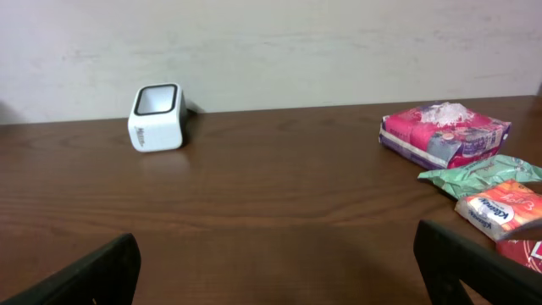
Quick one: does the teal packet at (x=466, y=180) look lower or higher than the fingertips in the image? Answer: higher
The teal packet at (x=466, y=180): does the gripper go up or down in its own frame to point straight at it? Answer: down
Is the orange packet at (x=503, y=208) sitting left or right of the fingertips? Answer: right
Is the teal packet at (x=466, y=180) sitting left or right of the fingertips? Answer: right
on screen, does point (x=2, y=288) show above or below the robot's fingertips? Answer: below
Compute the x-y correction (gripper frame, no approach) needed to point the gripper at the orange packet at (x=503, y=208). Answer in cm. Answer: right by 24.1 centimeters and down by 9.9 centimeters
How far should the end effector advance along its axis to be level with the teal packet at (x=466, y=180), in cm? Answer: 20.8 centimeters
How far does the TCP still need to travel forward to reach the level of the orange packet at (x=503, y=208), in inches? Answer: 6.3 inches
